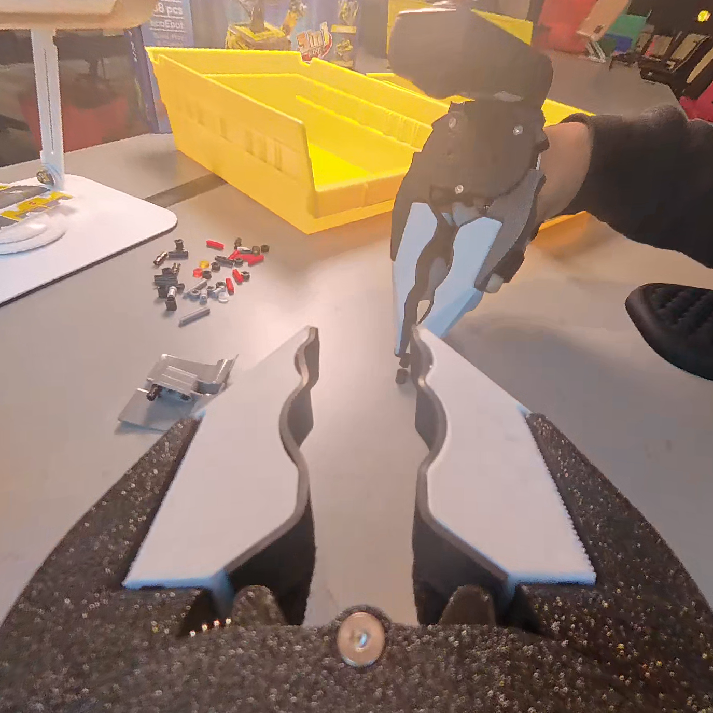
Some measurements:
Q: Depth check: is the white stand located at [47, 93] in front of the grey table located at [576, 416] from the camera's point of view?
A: no
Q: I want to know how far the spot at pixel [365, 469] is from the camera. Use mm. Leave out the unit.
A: 231
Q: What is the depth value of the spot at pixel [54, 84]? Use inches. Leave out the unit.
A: 13.7
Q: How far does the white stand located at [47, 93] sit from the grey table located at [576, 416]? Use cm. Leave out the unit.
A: 47.4
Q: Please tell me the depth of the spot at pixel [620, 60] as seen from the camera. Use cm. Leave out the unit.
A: 295.1
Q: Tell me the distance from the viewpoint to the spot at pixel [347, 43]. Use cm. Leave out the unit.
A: 66.2
